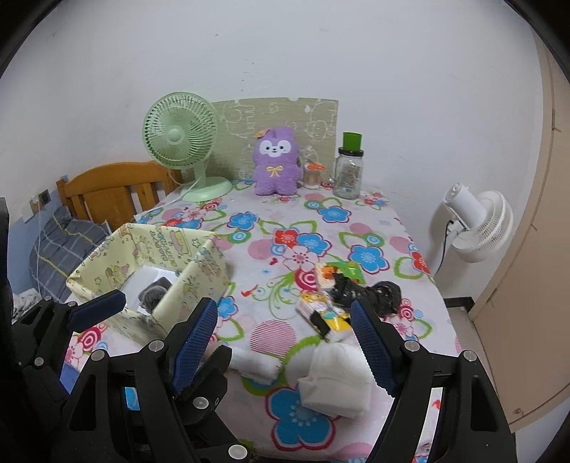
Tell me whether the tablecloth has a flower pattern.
Yes, it does.
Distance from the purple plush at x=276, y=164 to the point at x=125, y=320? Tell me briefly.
Best guess: 52.6 cm.
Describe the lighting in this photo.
The scene is brightly and fairly evenly lit.
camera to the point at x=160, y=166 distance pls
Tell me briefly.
68.4 cm from the camera.
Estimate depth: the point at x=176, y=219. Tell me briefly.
51.9 cm or so.
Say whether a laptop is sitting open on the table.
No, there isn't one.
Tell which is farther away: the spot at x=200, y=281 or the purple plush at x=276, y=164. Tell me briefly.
The purple plush sits farther back.
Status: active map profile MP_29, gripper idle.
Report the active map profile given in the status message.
The active map profile is MP_29.
